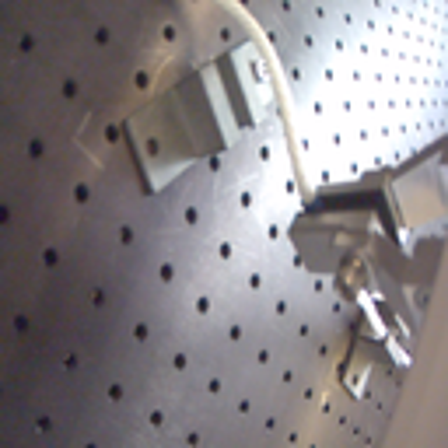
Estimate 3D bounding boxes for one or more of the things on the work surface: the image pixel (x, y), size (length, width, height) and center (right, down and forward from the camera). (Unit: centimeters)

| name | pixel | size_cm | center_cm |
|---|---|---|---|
| gray metal bracket | [204, 113] | [8.6, 2.9, 2.8] | [-0.3, -4.3, 17.1] |

